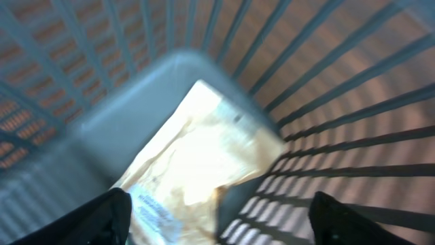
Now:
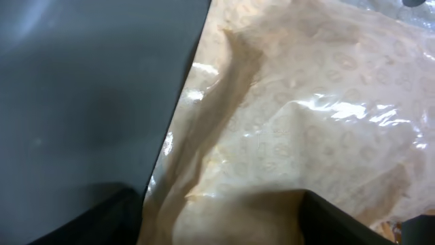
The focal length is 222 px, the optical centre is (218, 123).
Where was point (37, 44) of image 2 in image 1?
[133, 99]
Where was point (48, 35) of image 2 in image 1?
[137, 97]
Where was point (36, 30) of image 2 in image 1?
[135, 95]
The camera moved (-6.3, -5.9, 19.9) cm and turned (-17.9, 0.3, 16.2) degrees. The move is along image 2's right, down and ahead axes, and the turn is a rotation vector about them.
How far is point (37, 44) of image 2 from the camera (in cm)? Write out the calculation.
Match in image 1: (133, 99)
Lens distortion: small
With the camera's turn undone = (133, 99) rotated by (17.9, -0.3, -16.2) degrees = (112, 53)
Disparity in x = 112 - 37 = 75 px
Pixels from centre = 112 - 218 = -106 px
Depth = (focal length · move right - pixels from centre · move ahead) / disparity = (222 · (-6.3) - (-106) · 19.9) / 75 = (-1398.6 - (-2109.4)) / 75 = 710.8 / 75 = 9.5 cm
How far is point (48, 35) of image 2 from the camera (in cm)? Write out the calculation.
Match in image 1: (137, 97)
Lens distortion: small
With the camera's turn undone = (137, 97) rotated by (17.9, -0.3, -16.2) degrees = (115, 49)
Disparity in x = 115 - 48 = 67 px
Pixels from centre = 115 - 218 = -103 px
Depth = (focal length · move right - pixels from centre · move ahead) / disparity = (222 · (-6.3) - (-103) · 19.9) / 67 = (-1398.6 - (-2049.7)) / 67 = 651.1 / 67 = 9.7 cm
